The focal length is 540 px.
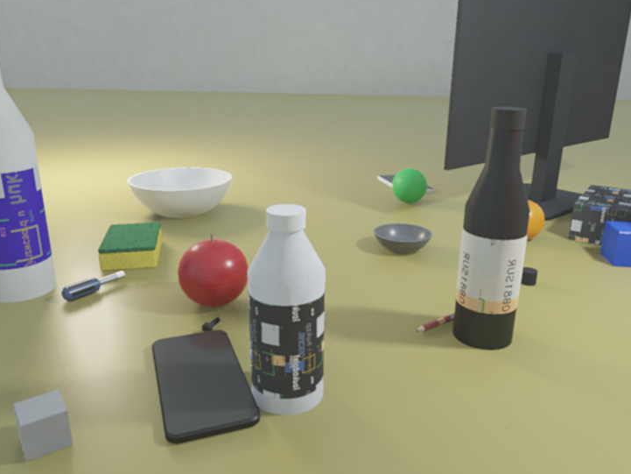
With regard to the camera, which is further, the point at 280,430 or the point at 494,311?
the point at 494,311

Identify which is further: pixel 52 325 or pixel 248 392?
pixel 52 325

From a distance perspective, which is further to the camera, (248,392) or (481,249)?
(481,249)

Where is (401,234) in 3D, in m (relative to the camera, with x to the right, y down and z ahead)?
(0.132, -0.004, 0.826)

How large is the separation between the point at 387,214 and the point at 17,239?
590 millimetres

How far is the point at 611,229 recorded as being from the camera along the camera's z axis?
0.751 m

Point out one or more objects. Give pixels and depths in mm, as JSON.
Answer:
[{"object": "bowl", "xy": [403, 235], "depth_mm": 825}, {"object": "monitor", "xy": [532, 67], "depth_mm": 924}, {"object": "bottle", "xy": [6, 187], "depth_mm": 585}]

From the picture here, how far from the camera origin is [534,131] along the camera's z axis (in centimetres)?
98.2

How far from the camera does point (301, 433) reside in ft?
1.363

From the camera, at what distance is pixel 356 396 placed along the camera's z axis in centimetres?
45.9

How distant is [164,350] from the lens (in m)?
0.513

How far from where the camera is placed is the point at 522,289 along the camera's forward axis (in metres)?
0.667

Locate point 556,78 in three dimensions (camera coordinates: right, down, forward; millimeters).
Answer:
(426, -280, 942)

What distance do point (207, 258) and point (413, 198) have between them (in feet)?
1.757

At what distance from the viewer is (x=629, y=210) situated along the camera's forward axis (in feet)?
2.599

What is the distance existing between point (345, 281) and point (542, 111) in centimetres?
55.4

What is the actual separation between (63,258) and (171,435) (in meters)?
0.446

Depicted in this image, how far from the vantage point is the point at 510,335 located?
1.756ft
